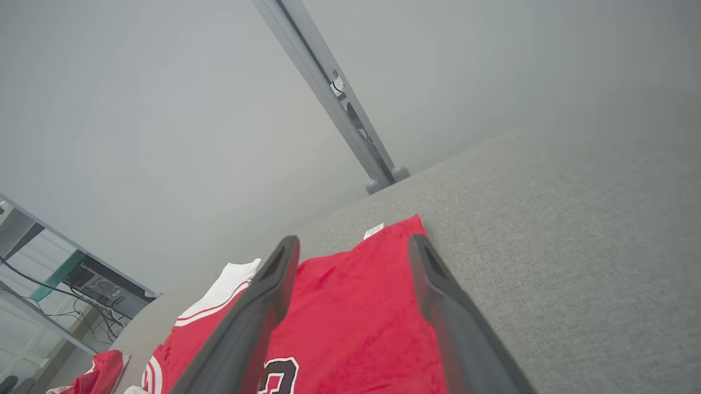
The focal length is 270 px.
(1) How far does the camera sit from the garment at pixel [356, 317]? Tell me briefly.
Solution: Roughly 226 millimeters from the viewpoint.
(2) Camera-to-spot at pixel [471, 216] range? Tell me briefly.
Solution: Roughly 255 millimeters from the viewpoint.
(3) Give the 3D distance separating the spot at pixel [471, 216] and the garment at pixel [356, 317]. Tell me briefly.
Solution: Just about 142 millimeters.
